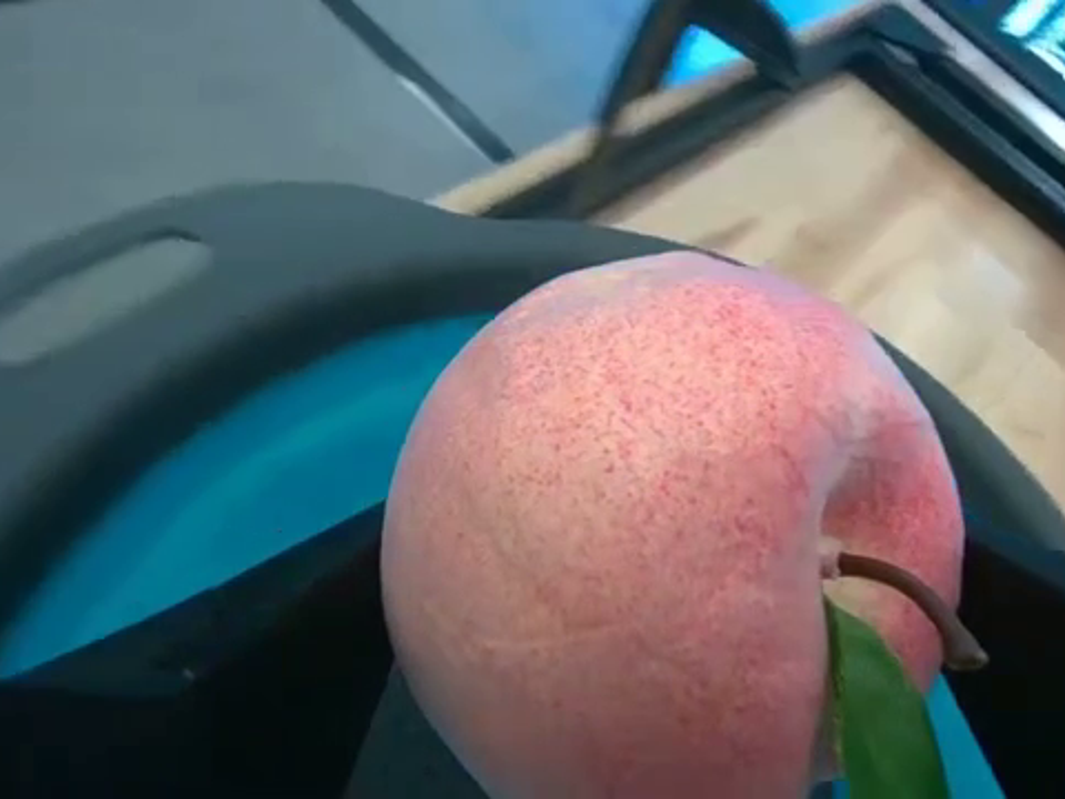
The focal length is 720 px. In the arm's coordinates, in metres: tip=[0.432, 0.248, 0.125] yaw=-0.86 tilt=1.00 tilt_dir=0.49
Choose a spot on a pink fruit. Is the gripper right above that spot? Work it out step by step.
Pink fruit: pixel (673, 425)
Where the gripper would land: (672, 532)
Error right in the picture ≈ -0.015 m
Error up in the picture ≈ -0.007 m (measured parallel to the ground, though from here the point appears above the landing spot)
Picture right, in the arm's axes = (cos(yaw), sin(yaw)) = (cos(-0.86), sin(-0.86)) = (0.652, -0.758)
Picture up, in the arm's axes = (-sin(yaw), cos(yaw)) = (0.758, 0.652)
Move = error right * picture right + error up * picture up = -0.015 * (0.652, -0.758) + (-0.007) * (0.758, 0.652) = (-0.015, 0.007) m
New position = tip + move = (0.432, 0.248) + (-0.015, 0.007) = (0.417, 0.255) m
Length of the move = sqrt((-0.015)^2 + 0.007^2) = 0.017 m
Lined up (within 0.02 m)? 0.017 < 0.02, so yes
